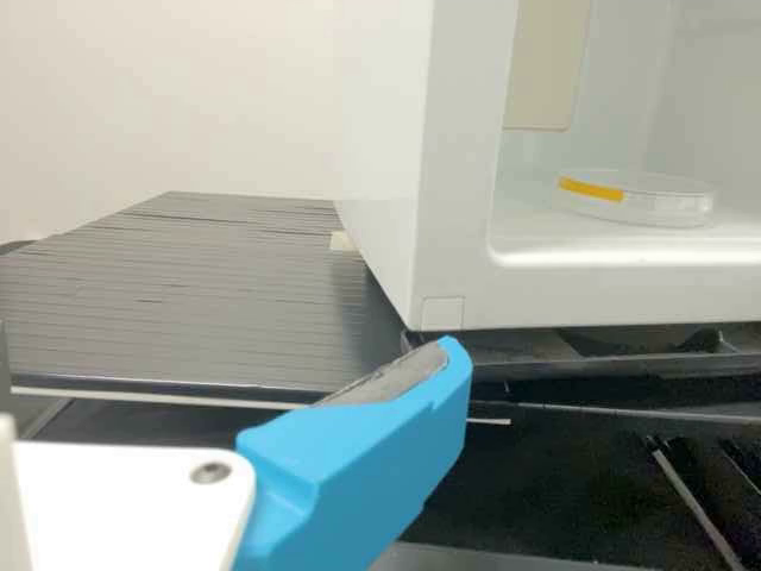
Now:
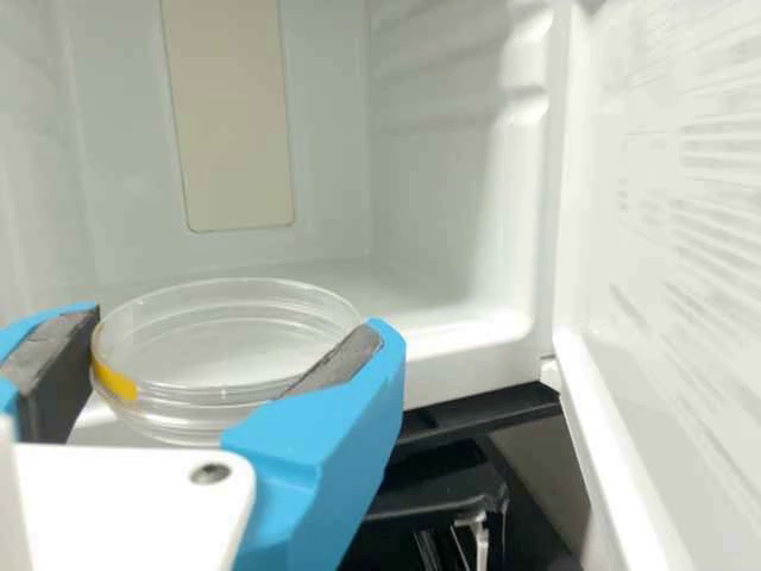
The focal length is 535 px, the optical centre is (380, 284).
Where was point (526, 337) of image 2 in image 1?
out of view
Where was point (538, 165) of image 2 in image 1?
out of view
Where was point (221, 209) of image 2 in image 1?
[510, 108]
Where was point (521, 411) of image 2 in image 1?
out of view
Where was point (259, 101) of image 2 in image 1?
out of view
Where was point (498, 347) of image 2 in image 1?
out of view
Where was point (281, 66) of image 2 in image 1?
out of view
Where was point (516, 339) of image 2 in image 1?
out of view
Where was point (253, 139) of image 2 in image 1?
[559, 33]
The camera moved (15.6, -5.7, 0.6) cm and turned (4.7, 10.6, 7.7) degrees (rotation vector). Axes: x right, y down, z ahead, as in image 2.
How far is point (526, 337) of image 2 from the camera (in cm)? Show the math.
Same point in image 1: out of view, so can't triangulate
Estimated depth ≈ 32.2 cm
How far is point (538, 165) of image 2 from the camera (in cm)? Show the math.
Same point in image 1: out of view, so can't triangulate
Estimated depth ≈ 30.4 cm
